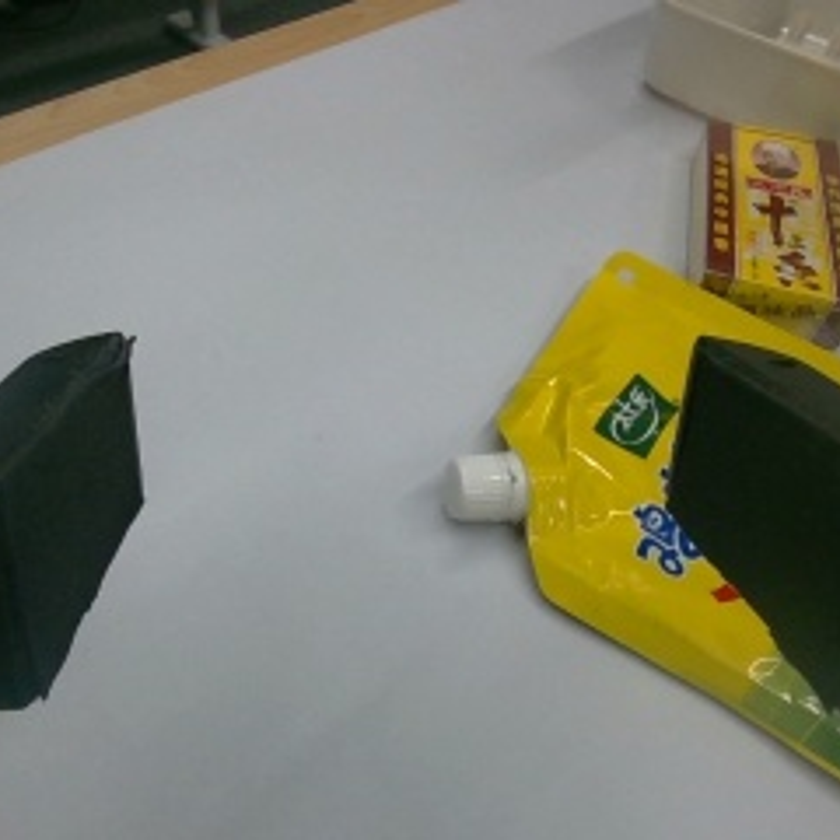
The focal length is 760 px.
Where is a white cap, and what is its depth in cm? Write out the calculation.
Location: (488, 488)
Endpoints: (446, 488), (526, 488)
Span in the image = 526 - 446 = 80 px
True span ≈ 2.4 cm
Depth = focal length * true span / span in the image = 760 * 2.4 / 80 = 22.8 cm
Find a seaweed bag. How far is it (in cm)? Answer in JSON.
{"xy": [624, 572], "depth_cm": 22.1}
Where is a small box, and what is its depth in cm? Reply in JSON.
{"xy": [775, 260], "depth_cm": 29.4}
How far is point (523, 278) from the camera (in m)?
0.317
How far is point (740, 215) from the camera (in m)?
0.312
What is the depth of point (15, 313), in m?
0.290
